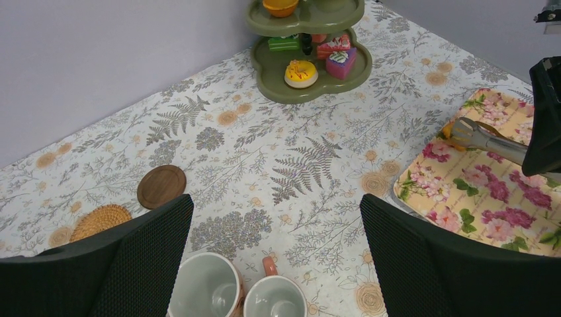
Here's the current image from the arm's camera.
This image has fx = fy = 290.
nearer to lens (the mug located at (x=207, y=295) / the floral cloth located at (x=283, y=163)) - The mug.
the rose-print tray located at (x=468, y=189) vs the yellow-iced donut located at (x=300, y=74) closest - The rose-print tray.
the yellow-iced donut located at (x=300, y=74) grip opening - 2.6 inches.
3D distance between the rose-print tray located at (x=468, y=189) and the yellow-iced donut located at (x=300, y=74) - 14.3 inches.
